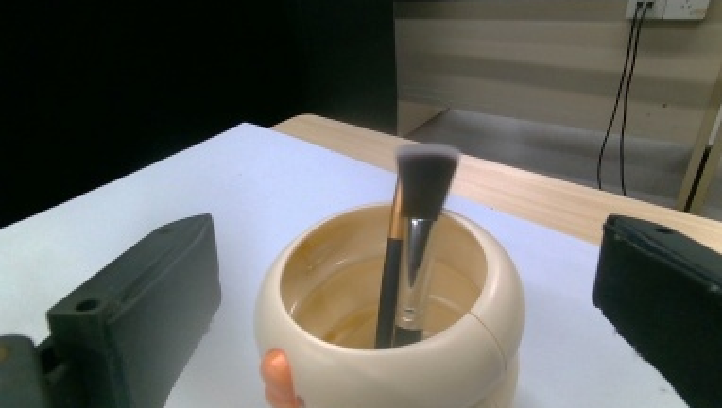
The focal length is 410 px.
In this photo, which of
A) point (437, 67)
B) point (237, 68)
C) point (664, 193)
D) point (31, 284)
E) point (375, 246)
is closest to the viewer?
point (375, 246)

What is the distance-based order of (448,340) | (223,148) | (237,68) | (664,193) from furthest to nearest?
(664,193)
(237,68)
(223,148)
(448,340)

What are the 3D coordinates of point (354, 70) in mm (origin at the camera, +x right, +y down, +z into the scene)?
(-21, -437, 1343)

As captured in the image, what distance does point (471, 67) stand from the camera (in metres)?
1.496

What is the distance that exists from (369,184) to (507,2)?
1198 mm

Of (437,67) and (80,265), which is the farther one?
(437,67)

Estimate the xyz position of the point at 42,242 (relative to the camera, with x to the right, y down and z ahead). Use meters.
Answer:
(-0.304, 0.037, 0.394)

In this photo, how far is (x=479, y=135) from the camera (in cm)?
190.0

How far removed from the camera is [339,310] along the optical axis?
19.1cm

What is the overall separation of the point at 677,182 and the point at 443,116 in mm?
1081

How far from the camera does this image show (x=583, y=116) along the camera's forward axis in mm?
1307

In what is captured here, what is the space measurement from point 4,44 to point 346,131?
68.3cm

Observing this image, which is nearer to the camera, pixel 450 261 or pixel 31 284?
pixel 450 261

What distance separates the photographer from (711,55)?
103.2cm

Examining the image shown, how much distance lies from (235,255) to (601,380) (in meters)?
0.262

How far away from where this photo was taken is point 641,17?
42.26 inches

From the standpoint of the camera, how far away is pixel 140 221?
1.305ft

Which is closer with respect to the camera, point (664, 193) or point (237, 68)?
point (237, 68)

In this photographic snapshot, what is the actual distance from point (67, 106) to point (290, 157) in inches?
26.14

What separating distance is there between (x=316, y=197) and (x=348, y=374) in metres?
0.275

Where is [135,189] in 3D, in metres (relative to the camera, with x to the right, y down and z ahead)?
(-0.251, -0.016, 0.459)

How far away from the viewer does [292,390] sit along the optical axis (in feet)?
0.425

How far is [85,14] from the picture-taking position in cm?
83.3
